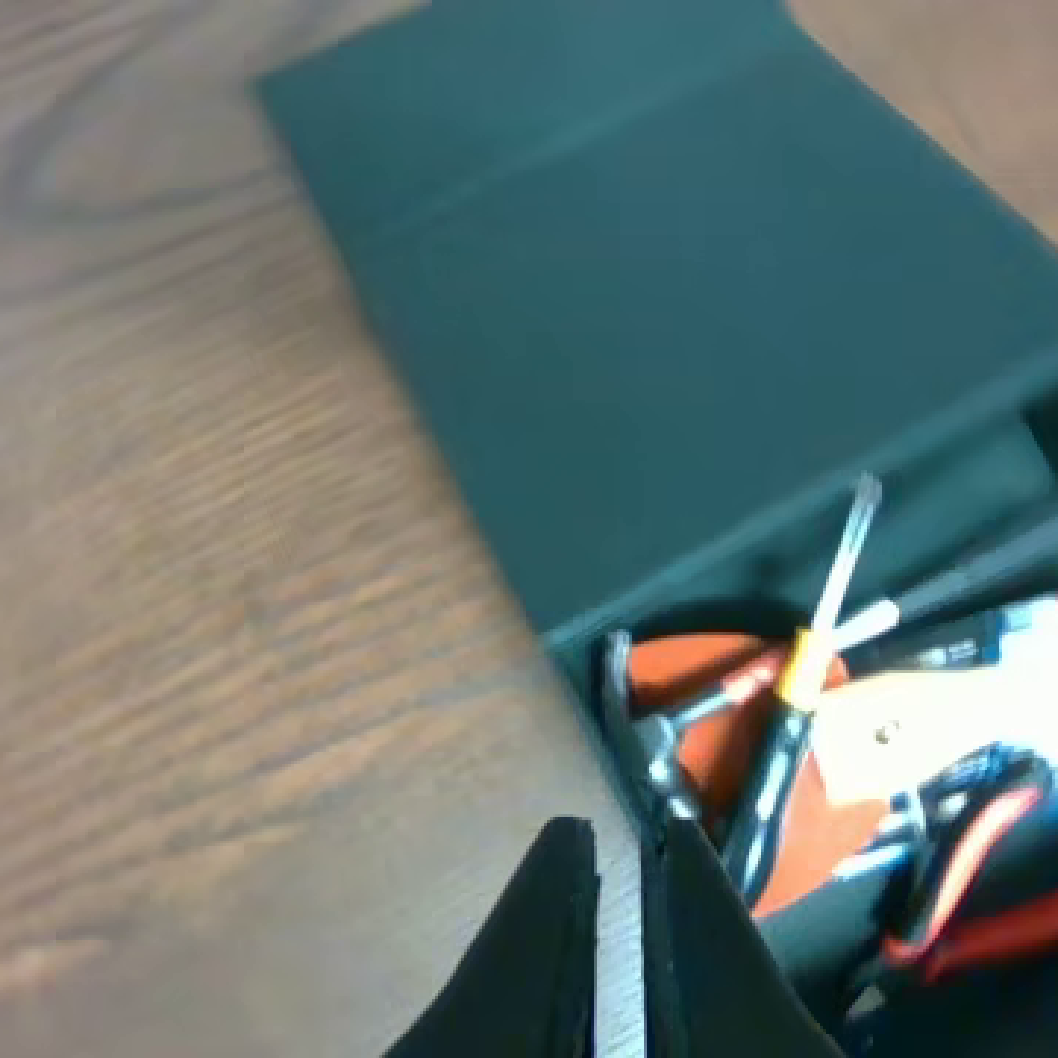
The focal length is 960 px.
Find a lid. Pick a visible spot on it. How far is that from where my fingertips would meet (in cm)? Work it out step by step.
Where the fingertips would meet: at (617, 868), depth: about 9.5 cm
Lid: at (700, 283), depth: about 31.3 cm
Ahead = object depth - fingertip depth = 31.3 - 9.5 = 21.8 cm
Right of the fingertips: about 2.5 cm
Down from the fingertips: about -11.4 cm
Straight-line distance = sqrt(ahead^2 + right^2 + down^2) = sqrt(21.8^2 + 2.5^2 + (-11.4)^2) = 24.7 cm
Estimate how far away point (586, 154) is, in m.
0.36
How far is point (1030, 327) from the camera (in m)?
0.28
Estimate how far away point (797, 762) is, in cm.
29.7
